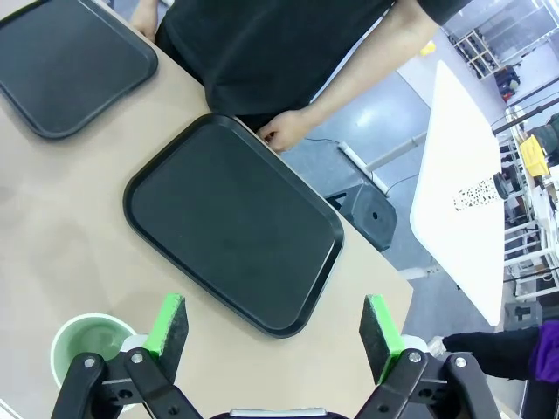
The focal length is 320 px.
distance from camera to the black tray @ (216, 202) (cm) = 48.4
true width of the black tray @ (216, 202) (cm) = 34.5
